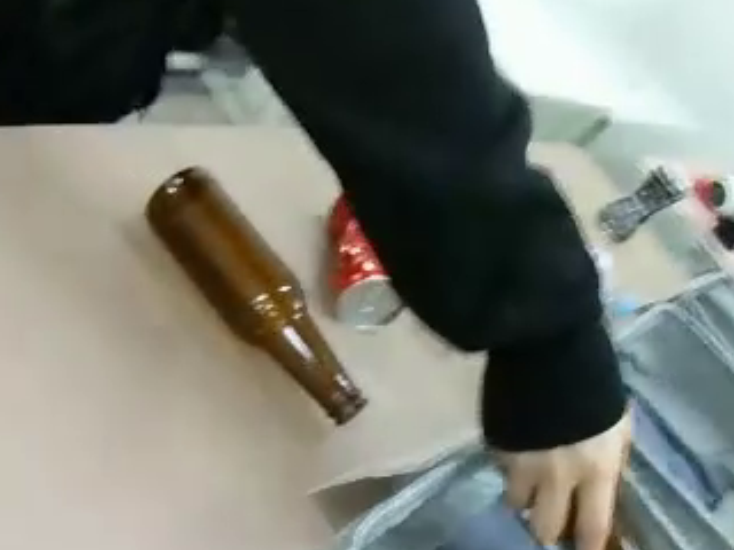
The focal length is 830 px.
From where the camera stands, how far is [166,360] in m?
0.483

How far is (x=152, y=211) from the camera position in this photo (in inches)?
21.21

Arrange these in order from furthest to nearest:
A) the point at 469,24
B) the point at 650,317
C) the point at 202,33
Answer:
the point at 202,33
the point at 650,317
the point at 469,24

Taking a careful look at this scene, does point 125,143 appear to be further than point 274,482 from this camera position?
Yes

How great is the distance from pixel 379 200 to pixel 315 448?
0.621 ft

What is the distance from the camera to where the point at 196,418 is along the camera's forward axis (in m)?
0.468

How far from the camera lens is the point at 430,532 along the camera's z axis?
508mm

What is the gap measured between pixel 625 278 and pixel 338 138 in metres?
0.755

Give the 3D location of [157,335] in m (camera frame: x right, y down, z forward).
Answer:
(-0.127, 0.035, 0.491)

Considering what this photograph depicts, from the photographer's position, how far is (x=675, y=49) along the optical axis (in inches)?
139.07

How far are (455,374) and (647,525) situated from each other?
197 mm

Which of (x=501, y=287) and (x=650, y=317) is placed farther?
(x=650, y=317)

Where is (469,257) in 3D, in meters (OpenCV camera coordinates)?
(0.048, -0.008, 0.392)

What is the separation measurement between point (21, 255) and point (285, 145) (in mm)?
321

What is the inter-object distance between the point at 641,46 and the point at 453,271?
357.1 centimetres

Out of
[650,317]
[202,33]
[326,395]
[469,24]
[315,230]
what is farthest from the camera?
[202,33]

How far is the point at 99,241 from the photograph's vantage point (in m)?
0.514

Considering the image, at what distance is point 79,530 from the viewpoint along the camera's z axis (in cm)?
37.0

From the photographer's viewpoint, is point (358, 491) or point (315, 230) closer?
point (358, 491)

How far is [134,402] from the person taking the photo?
0.447 m

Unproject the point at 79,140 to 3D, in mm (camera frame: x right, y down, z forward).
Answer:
(-205, -98, 566)

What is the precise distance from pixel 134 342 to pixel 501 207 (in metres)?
0.230

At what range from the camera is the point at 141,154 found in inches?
23.63
